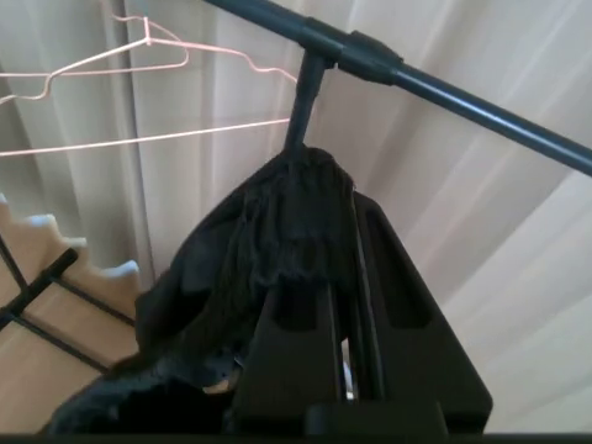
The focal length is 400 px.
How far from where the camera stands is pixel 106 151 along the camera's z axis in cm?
106.1

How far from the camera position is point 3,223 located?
1.509 m

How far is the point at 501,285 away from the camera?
30.92 inches

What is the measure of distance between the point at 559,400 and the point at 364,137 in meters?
0.851

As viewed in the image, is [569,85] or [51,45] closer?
[569,85]

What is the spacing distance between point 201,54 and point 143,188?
429 mm

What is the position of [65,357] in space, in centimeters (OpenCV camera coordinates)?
(-72.0, 42.4, 126.1)

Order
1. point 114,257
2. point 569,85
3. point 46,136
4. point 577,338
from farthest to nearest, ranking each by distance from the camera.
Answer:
point 114,257, point 46,136, point 577,338, point 569,85

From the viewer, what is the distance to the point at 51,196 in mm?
1330

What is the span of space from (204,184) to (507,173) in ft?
2.160

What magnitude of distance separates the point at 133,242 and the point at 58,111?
0.492 metres

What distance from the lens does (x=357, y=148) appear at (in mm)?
720

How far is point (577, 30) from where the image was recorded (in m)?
0.455

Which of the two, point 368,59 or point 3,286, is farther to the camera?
point 3,286

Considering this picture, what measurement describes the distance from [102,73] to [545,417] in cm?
139.4

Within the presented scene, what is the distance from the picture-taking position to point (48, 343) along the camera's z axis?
4.183ft

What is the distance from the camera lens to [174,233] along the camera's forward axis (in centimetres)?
117.6

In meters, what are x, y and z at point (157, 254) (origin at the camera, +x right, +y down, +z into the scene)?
(-0.431, 0.102, 1.260)

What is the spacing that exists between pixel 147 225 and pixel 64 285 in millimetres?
495

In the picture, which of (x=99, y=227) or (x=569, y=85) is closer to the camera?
(x=569, y=85)

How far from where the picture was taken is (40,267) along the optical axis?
1.430 metres

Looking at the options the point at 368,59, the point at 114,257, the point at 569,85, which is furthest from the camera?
the point at 114,257

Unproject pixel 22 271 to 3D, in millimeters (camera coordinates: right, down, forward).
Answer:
(-952, 175, 1408)
